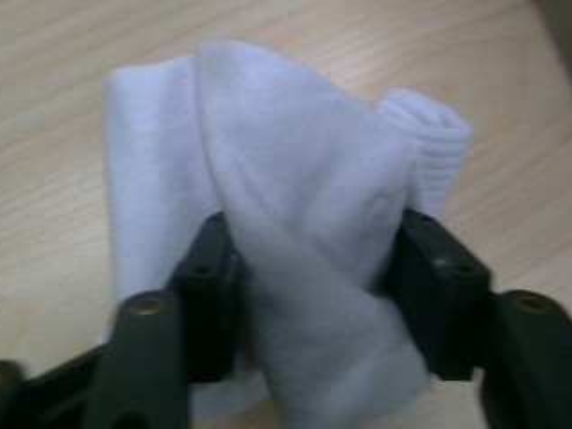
- What distance separates the bunched white sock located at (295, 206) from the camera?
(a) 5.1 centimetres (b) 8.9 centimetres (c) 15.6 centimetres (d) 27.1 centimetres
- b
- Tell me the distance from the camera to point (261, 311).
(a) 8.6 centimetres (b) 37.1 centimetres (c) 14.0 centimetres (d) 22.8 centimetres
- a
- What's the depth of point (310, 342) in this frame?
(a) 8.7 centimetres (b) 5.2 centimetres
- a
- What's the depth to point (363, 27)?
(a) 95.1 centimetres (b) 11.5 centimetres (c) 23.2 centimetres (d) 47.0 centimetres
- b
- Please verify whether the lens is less than 20 centimetres from point (324, 319).
(a) No (b) Yes
- b
- I want to know how far point (9, 143) is from the camera.
(a) 6.5 centimetres (b) 16.8 centimetres (c) 10.4 centimetres (d) 27.0 centimetres
- c
